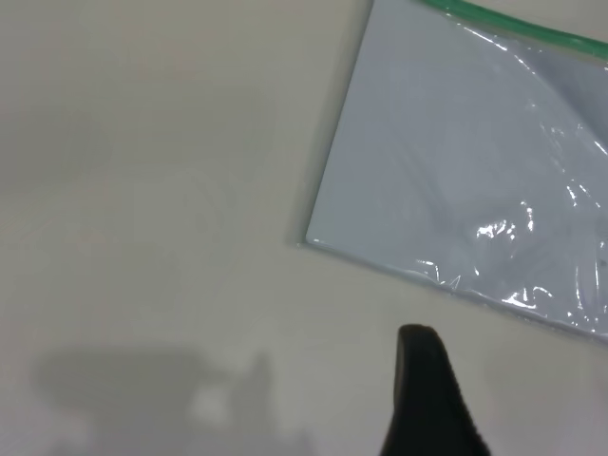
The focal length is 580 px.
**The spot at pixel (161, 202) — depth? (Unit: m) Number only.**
0.386

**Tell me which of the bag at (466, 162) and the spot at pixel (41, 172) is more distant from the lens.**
bag at (466, 162)

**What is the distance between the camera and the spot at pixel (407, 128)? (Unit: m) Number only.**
0.433

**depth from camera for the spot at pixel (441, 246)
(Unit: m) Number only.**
0.421

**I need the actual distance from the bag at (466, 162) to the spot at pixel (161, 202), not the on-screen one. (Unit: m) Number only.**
0.224

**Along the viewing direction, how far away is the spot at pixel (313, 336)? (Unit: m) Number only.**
0.390

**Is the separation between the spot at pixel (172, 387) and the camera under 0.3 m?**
no

